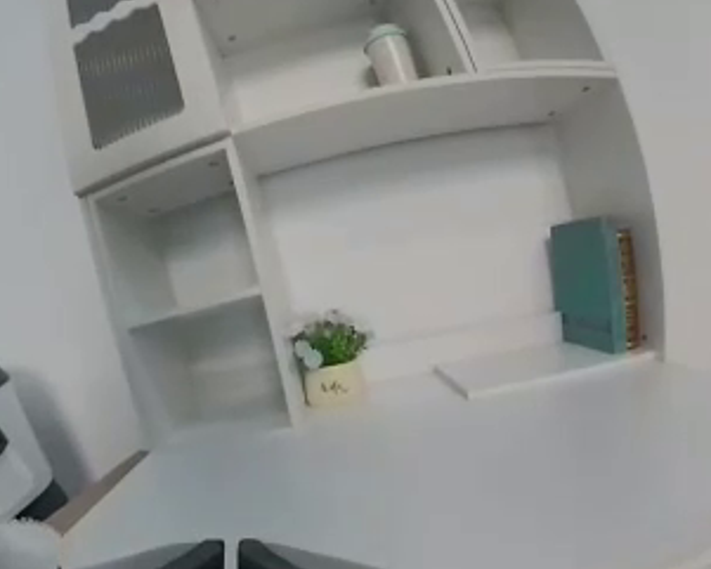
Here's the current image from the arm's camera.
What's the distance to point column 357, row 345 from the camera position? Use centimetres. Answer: 70.2 cm
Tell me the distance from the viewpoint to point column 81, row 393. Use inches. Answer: 29.0 in
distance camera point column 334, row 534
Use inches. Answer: 11.7 in
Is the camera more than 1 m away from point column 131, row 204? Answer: nope
